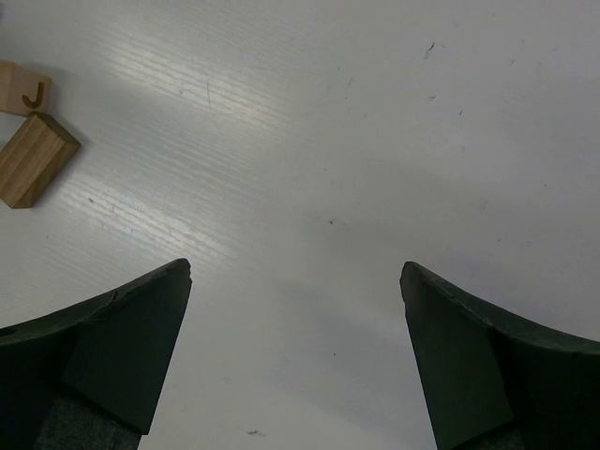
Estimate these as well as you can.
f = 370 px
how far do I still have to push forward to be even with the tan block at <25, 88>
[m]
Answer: 0.13 metres
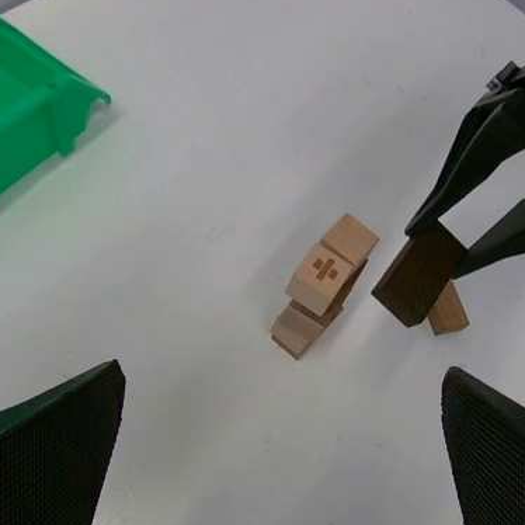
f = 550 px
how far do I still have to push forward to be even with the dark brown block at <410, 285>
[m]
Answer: 0.12 metres
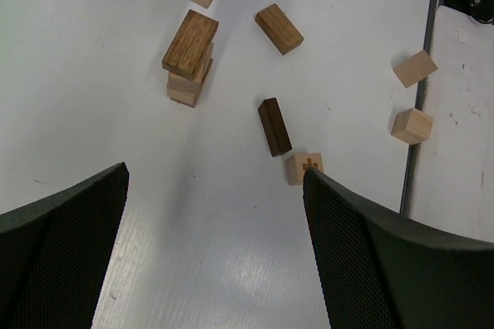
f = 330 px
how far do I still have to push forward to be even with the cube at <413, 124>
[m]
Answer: 0.17 metres
